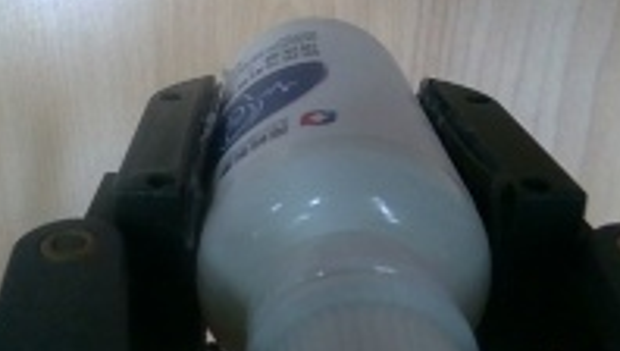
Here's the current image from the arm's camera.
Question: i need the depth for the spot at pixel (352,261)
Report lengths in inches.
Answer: about 2.6 inches

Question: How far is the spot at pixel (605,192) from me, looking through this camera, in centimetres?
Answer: about 27.2 centimetres

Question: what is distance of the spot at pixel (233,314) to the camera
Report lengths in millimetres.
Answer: about 74 millimetres

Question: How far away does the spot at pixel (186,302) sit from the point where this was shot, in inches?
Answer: about 3.1 inches

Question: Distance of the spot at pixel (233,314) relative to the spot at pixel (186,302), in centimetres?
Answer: about 0.8 centimetres

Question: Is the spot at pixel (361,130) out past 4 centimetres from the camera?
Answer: yes

